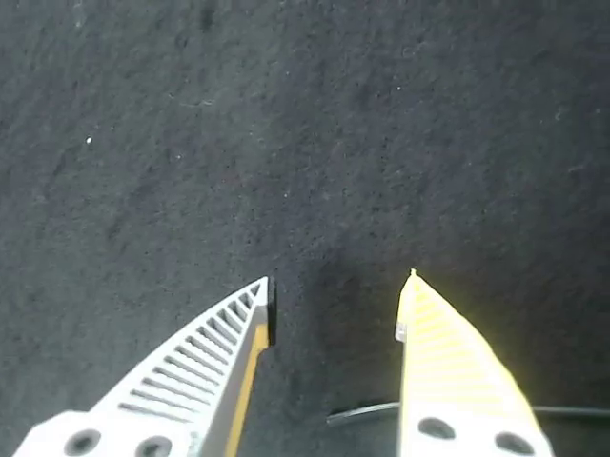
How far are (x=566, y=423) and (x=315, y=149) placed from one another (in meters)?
0.108

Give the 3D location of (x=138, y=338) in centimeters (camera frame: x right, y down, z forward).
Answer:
(-5.5, 4.1, 15.5)

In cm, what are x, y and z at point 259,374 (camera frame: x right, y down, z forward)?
(-1.2, 5.0, 14.3)

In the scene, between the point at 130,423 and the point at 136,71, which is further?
the point at 136,71

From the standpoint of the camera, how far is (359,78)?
13.9cm

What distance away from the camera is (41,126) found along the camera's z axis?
168mm

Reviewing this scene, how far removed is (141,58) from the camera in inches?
6.24

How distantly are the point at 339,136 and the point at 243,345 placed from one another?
0.073m

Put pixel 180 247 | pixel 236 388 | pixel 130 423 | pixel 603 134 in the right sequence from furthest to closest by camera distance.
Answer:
pixel 180 247 → pixel 603 134 → pixel 236 388 → pixel 130 423

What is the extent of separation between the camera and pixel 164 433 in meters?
0.073

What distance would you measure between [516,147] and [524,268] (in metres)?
0.036

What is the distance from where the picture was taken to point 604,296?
0.396 feet

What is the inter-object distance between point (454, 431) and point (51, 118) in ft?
0.558

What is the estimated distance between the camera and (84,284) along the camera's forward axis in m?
0.161

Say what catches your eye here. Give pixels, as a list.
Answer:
- thin black cable (362, 412)

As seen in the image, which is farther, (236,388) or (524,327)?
(524,327)

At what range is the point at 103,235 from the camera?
0.160 metres

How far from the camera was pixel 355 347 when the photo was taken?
0.136m
